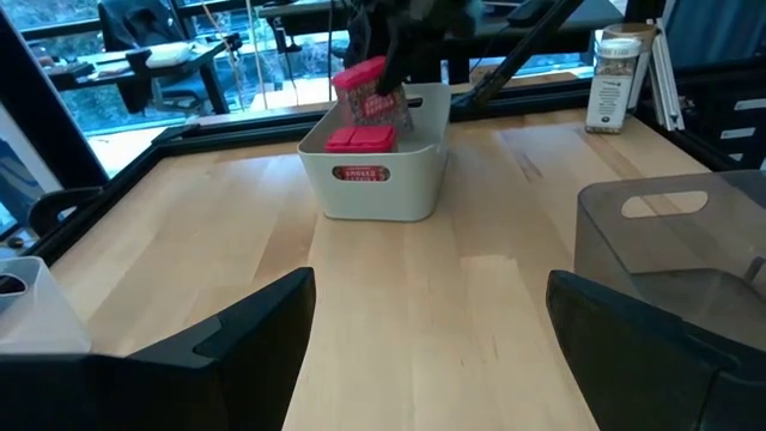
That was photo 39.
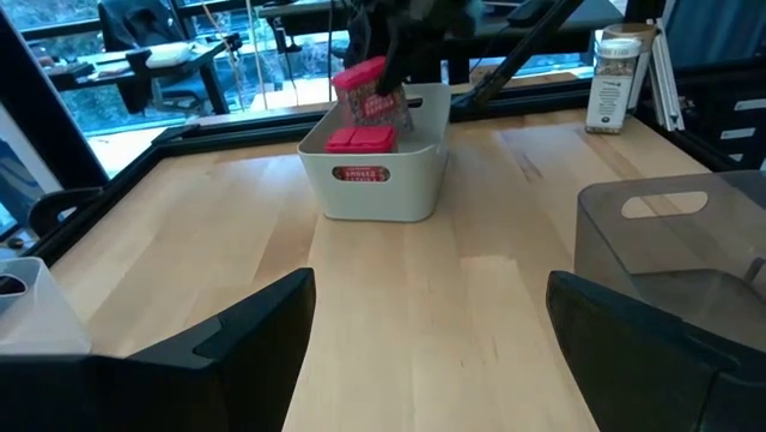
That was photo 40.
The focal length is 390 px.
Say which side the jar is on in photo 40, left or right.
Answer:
right
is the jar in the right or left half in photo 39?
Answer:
right
